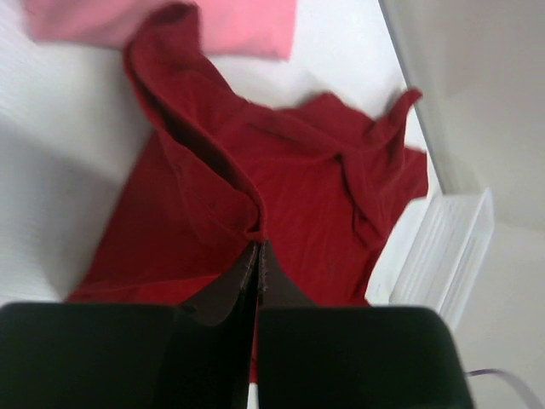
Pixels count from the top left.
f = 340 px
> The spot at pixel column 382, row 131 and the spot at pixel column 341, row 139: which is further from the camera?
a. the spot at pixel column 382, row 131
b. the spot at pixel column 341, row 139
a
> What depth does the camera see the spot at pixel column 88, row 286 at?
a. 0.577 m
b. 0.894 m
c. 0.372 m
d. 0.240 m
d
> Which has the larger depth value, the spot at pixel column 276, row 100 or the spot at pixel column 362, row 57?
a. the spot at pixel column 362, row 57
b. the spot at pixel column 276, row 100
a
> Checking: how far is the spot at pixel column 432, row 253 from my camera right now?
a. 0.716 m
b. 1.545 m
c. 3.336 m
a
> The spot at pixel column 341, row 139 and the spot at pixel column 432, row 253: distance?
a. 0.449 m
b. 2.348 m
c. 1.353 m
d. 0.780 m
a
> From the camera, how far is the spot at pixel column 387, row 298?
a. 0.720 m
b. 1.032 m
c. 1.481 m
a
